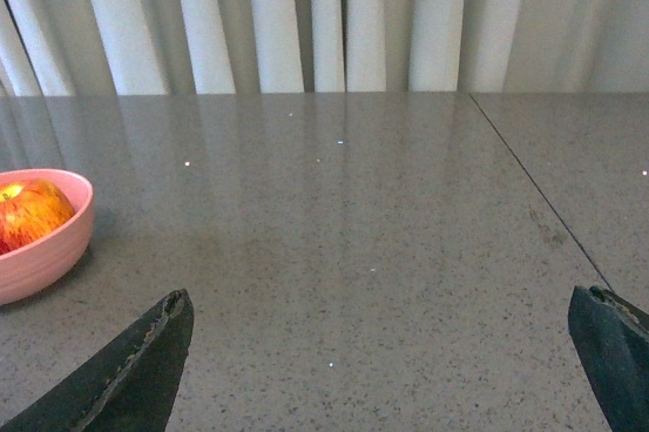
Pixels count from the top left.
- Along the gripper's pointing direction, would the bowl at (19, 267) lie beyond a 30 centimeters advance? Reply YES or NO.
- NO
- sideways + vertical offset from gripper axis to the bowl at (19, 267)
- Left 20.2 centimeters / down 11.4 centimeters
